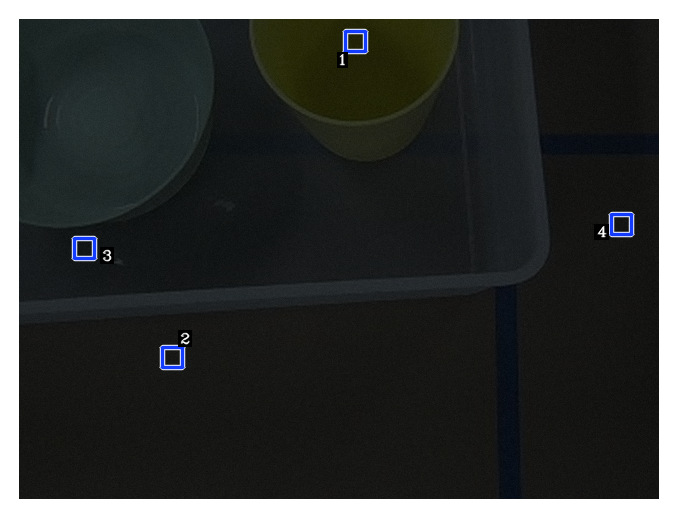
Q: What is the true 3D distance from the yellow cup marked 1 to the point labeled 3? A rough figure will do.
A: 156 mm.
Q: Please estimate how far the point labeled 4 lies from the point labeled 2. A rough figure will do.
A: 213 mm.
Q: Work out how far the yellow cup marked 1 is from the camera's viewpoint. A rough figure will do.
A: 378 mm.
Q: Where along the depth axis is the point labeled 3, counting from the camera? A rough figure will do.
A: 387 mm.
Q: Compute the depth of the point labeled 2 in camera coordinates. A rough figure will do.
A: 376 mm.
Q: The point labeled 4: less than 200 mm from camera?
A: No.
